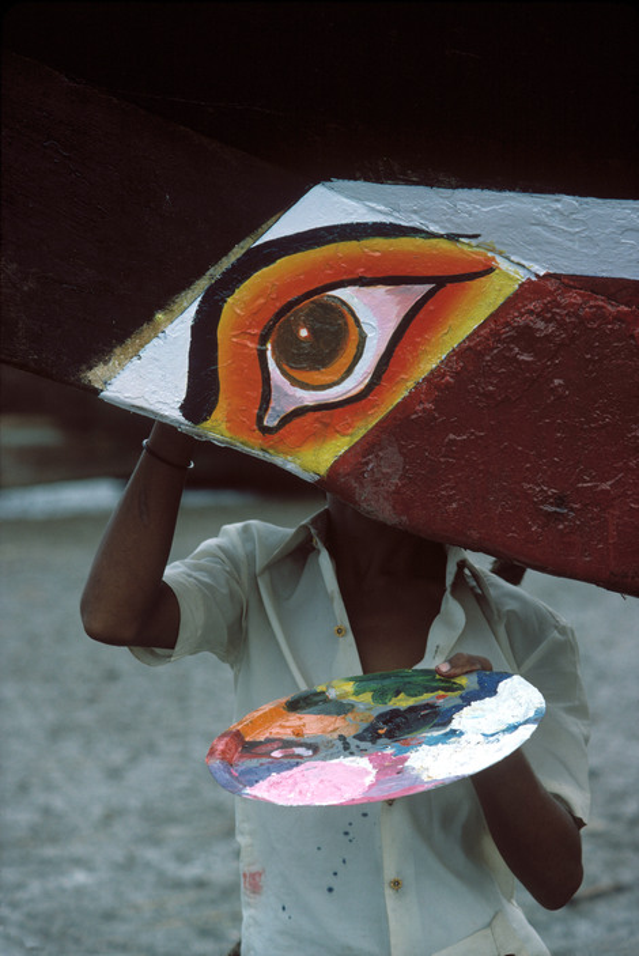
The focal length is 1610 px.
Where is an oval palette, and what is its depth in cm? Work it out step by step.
Location: (375, 737)
Edge pixels: (210, 767), (544, 707)
Apparent size = sqrt((544 - 210)^2 + (767 - 707)^2) = 339 px
True size: about 33.0 cm
Distance = focal length * true size / apparent size = 1610 * 33.0 / 339 = 156.7 cm
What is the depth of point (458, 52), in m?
1.469
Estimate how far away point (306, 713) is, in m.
1.622
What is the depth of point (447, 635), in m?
1.692
